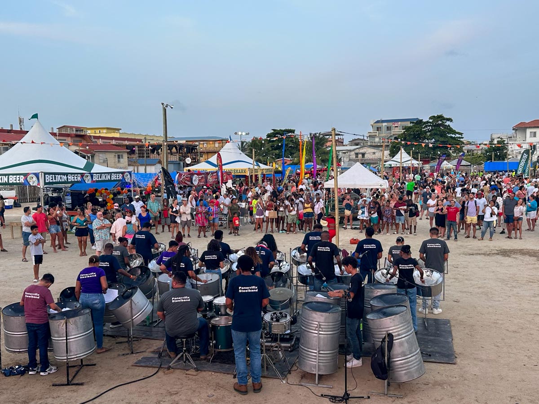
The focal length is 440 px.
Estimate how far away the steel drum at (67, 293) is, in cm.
754.3
